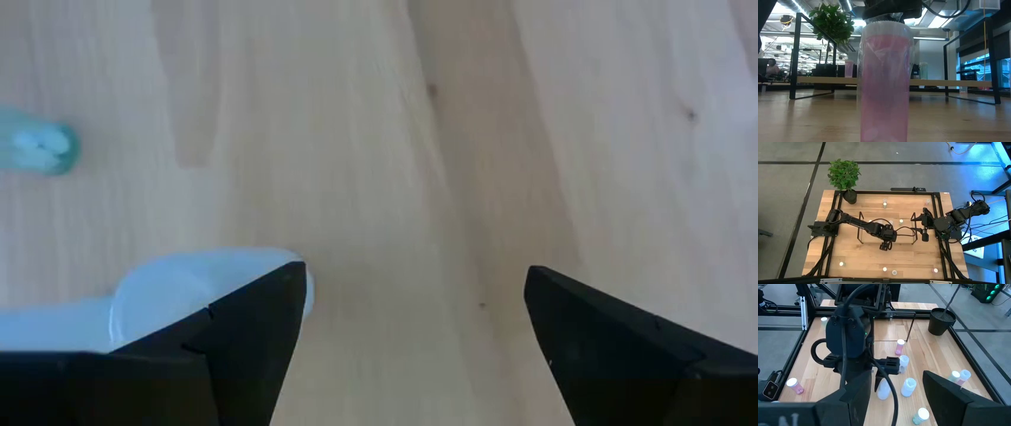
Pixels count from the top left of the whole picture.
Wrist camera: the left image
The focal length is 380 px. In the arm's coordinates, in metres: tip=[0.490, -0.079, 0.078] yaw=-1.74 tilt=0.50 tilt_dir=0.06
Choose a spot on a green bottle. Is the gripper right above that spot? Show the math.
Green bottle: at (38, 144)
Going straight down, the gripper lands at: (422, 280)
Error right in the picture ≈ -0.147 m
Error up in the picture ≈ 0.052 m
Picture right, in the arm's axes = (cos(yaw), sin(yaw)) = (cos(-1.74), sin(-1.74)) = (-0.168, -0.986)
Picture up, in the arm's axes = (-sin(yaw), cos(yaw)) = (0.986, -0.168)
Move = error right × picture right + error up × picture up = -0.147 × (-0.168, -0.986) + 0.052 × (0.986, -0.168) = (0.076, 0.136) m
Goal = tip + move = (0.490, -0.079) + (0.076, 0.136) = (0.566, 0.057) m
Length of the move = √(0.076² + 0.136²) = 0.156 m
Lined up (within 0.02 m)? 0.156 ≥ 0.02, so no
